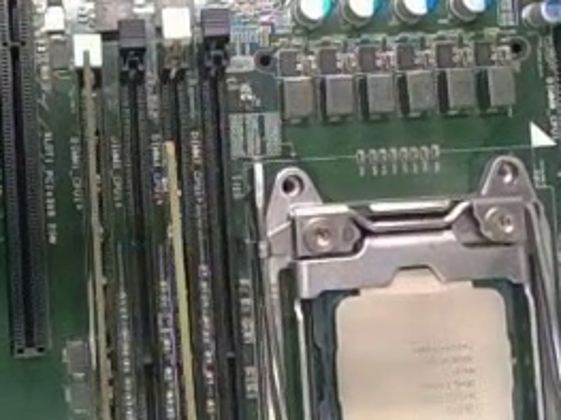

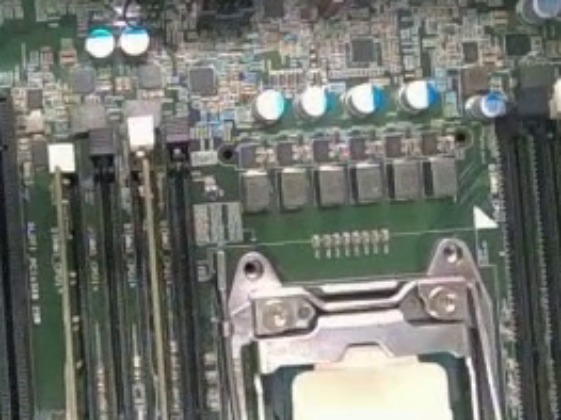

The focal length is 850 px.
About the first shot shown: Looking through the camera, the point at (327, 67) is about 219 millimeters away.
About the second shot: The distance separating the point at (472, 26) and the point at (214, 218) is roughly 92 millimeters.
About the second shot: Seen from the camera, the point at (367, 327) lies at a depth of 240 millimeters.
